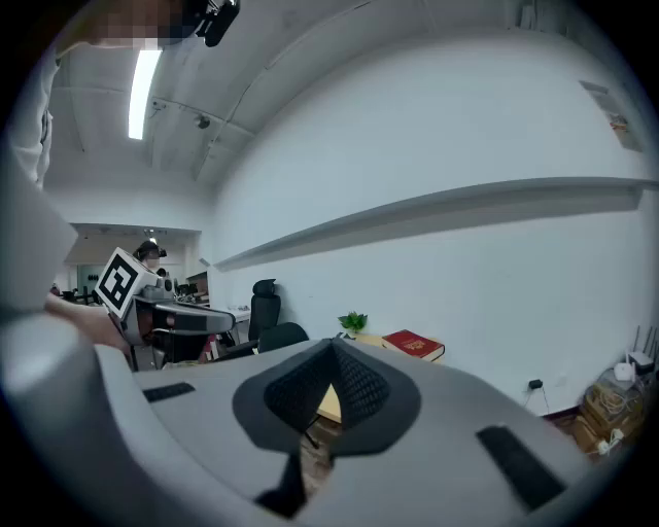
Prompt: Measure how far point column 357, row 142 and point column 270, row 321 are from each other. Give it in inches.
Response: Around 62.0 inches.

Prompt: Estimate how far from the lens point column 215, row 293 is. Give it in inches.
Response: Looks like 104.2 inches.

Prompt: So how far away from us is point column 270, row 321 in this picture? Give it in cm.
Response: Its depth is about 130.1 centimeters.

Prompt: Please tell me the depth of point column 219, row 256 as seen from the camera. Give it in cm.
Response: 227.5 centimeters.

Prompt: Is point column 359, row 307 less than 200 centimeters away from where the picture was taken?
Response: yes

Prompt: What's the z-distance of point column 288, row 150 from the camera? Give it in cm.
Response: Roughly 128.6 centimeters.

